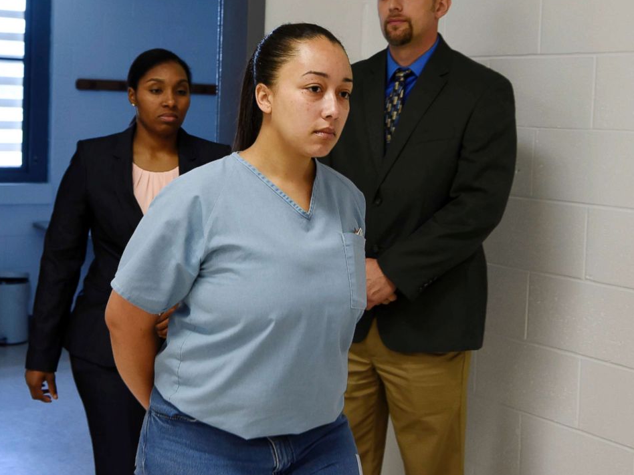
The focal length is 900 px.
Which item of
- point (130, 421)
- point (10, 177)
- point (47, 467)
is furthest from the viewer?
point (10, 177)

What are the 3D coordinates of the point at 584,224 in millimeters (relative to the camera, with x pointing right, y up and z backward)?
(712, 34, -2390)

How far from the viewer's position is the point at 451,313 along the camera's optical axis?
232 cm

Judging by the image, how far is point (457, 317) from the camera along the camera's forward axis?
2.32 meters

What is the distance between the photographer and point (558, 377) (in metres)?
2.47

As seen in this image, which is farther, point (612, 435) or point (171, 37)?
point (171, 37)

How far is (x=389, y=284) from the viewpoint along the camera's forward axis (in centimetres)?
223

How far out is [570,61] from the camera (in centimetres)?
241

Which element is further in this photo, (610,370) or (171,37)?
(171,37)

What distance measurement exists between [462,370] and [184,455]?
3.76 feet

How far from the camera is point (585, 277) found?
7.85 ft

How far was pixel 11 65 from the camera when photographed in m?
5.52

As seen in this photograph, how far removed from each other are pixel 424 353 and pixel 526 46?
922mm

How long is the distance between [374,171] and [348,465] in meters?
1.03

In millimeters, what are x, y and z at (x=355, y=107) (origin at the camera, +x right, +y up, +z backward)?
(104, 354, -2434)

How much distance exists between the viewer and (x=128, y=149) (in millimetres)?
2356

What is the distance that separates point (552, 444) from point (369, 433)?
1.69ft

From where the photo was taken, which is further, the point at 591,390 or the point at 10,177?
the point at 10,177

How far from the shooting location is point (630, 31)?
2248mm

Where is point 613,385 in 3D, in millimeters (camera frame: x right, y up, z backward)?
(769, -383, -2326)

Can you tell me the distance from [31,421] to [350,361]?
230 cm

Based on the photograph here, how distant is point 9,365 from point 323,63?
13.4ft

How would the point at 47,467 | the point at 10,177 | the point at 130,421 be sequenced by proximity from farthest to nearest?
the point at 10,177
the point at 47,467
the point at 130,421
